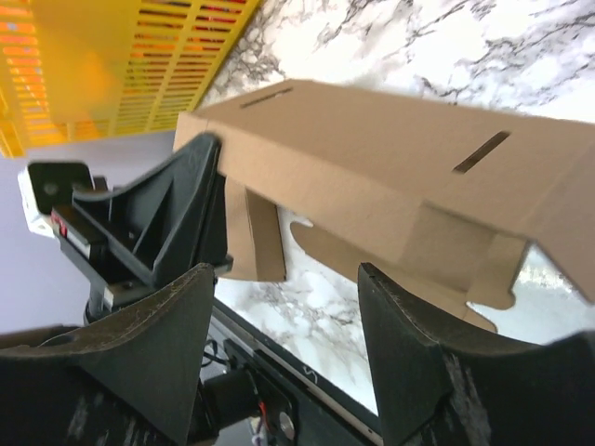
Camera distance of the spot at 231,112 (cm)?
19.6cm

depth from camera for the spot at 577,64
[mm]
149mm

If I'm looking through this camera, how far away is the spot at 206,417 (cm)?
41.7cm

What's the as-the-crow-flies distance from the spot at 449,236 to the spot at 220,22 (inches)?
12.9in

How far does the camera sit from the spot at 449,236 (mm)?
115mm

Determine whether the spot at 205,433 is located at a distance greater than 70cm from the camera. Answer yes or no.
no

